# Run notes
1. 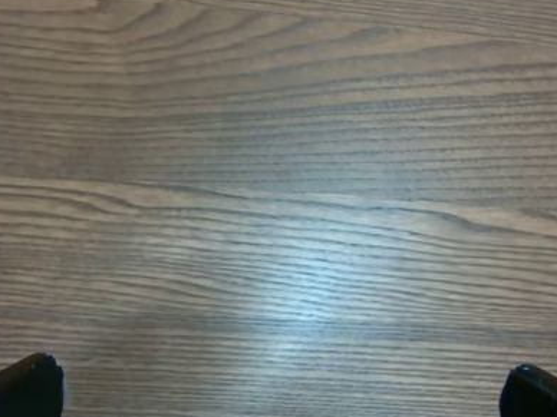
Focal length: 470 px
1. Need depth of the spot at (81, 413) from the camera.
Approx. 23.4 cm.
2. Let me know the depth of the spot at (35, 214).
Approx. 25.7 cm.
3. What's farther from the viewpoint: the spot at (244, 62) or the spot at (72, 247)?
The spot at (244, 62).
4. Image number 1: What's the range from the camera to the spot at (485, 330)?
Approx. 26.5 cm.
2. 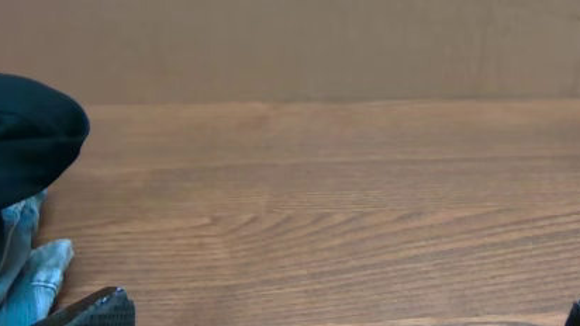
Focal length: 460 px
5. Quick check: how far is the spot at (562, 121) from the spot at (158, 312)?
Approx. 50.5 cm.
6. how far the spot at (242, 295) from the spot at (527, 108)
Approx. 45.7 cm.
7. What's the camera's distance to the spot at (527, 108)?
Approx. 57.3 cm.
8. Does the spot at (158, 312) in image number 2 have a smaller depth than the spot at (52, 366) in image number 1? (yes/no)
No.
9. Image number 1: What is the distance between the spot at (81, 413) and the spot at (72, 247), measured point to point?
Approx. 8.6 cm.
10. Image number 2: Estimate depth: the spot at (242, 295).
Approx. 32.9 cm.
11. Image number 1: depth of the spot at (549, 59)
Approx. 31.7 cm.
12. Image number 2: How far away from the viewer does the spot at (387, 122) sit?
Approx. 55.3 cm.
